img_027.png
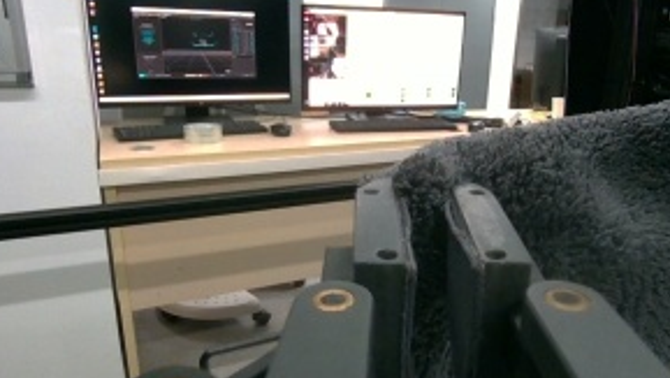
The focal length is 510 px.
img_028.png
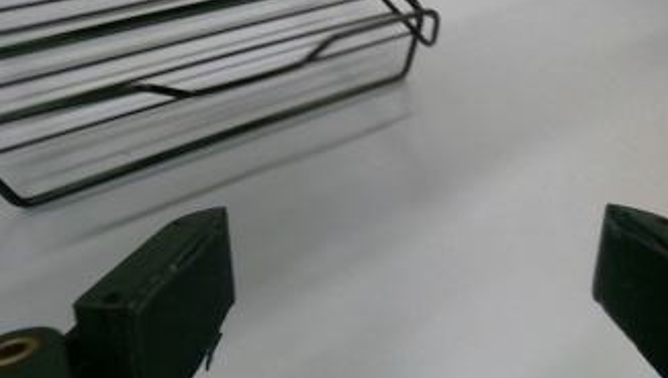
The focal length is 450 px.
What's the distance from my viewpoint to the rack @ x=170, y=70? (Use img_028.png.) 0.8 ft
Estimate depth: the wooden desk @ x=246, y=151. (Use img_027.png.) 4.5 ft
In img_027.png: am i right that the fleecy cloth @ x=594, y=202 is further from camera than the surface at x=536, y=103 nope
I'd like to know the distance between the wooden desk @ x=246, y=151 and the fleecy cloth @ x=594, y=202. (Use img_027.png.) 4.2 ft
